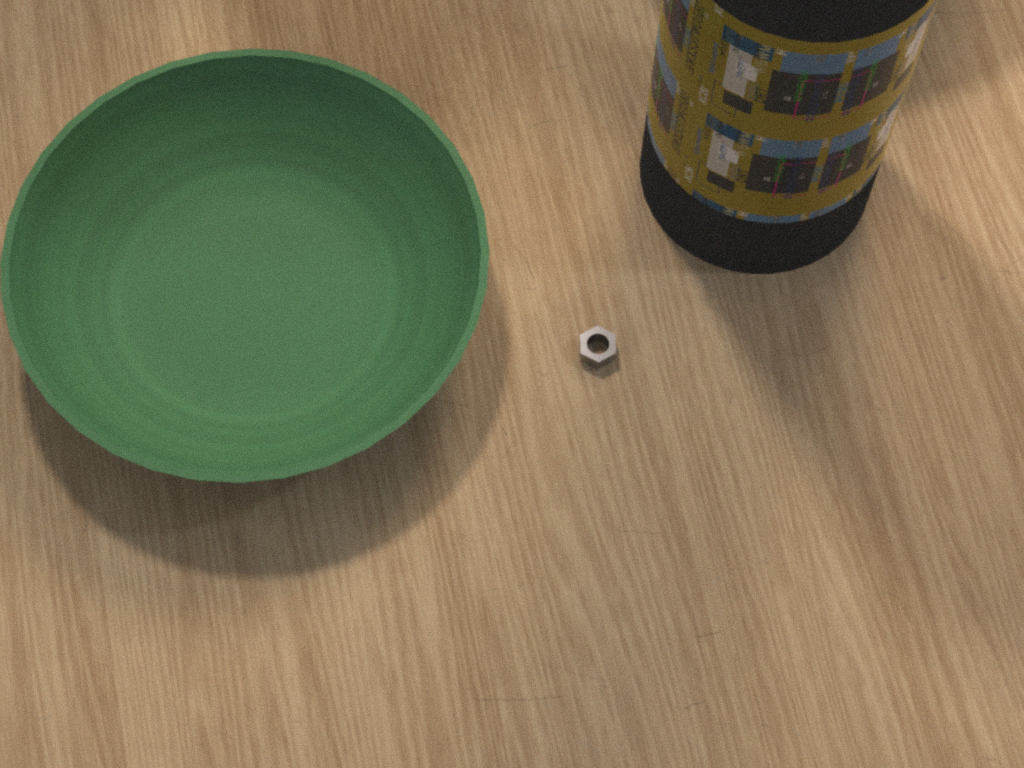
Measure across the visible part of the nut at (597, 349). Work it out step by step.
Real size ≈ 1.6 cm
Edges: (597, 325), (597, 369)
Apparent size = 369 - 325 = 44 px
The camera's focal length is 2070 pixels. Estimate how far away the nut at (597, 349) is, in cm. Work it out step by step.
Depth = focal length × real size / apparent size = 2070 × 1.6 / 44 = 75.3 cm
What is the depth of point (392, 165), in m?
0.77
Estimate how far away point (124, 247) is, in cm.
76.5
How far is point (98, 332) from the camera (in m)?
0.75
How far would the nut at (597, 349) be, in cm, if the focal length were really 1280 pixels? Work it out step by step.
Depth = focal length × real size / apparent size = 1280 × 1.6 / 44 = 46.5 cm
